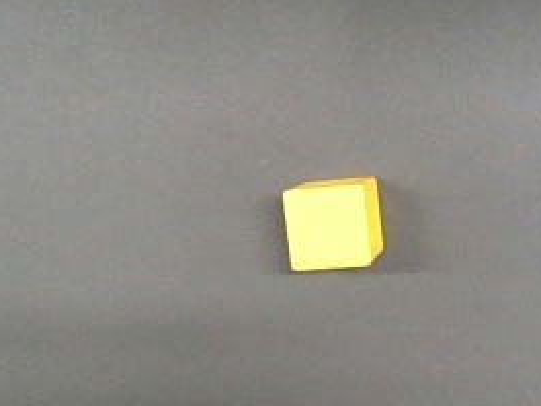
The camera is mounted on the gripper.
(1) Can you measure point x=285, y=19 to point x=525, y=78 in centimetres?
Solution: ~15.7 cm.
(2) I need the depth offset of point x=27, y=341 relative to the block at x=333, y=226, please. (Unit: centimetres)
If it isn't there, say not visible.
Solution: ~9.7 cm.
